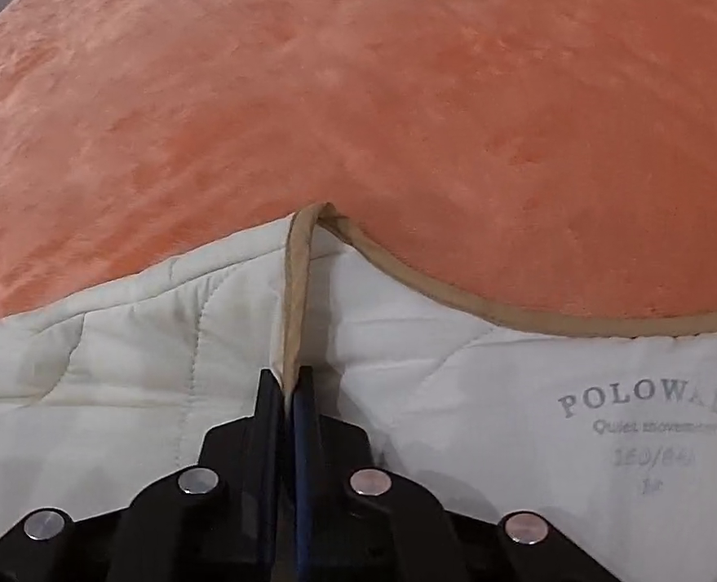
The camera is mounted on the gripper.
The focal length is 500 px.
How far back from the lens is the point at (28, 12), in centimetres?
I'd estimate 40.5 centimetres.
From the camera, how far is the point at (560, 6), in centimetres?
The depth is 18.5 centimetres.
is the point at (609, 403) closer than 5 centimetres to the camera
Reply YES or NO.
NO
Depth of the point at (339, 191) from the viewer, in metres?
I'd say 0.153 metres.
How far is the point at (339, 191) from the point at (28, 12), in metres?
About 0.514 metres apart.
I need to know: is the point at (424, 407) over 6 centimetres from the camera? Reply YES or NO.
YES
